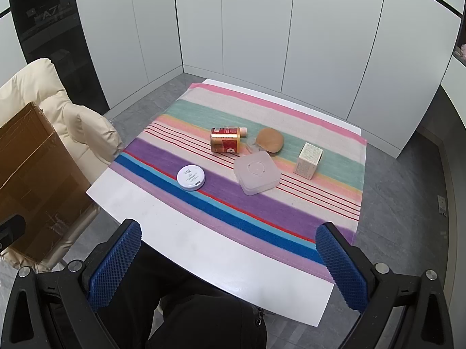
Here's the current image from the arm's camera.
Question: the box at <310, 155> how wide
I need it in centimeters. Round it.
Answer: Approx. 4 centimeters.

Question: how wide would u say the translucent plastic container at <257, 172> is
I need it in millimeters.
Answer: Approx. 86 millimeters.

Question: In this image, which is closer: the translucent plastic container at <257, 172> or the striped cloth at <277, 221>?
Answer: The striped cloth.

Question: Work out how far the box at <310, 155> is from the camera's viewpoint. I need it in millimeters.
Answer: Approx. 397 millimeters.

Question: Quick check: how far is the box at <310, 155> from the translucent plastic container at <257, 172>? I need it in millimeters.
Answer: Approx. 113 millimeters.

